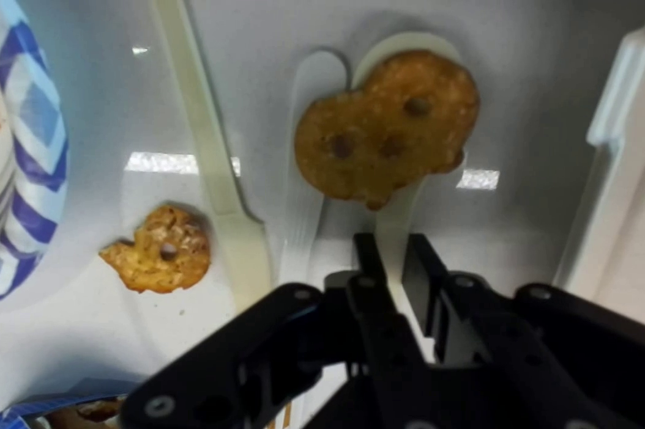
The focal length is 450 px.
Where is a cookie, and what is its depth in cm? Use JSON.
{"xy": [161, 264], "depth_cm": 17.1}
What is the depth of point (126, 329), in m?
0.19
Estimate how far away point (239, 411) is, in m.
0.09
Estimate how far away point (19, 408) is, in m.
0.19
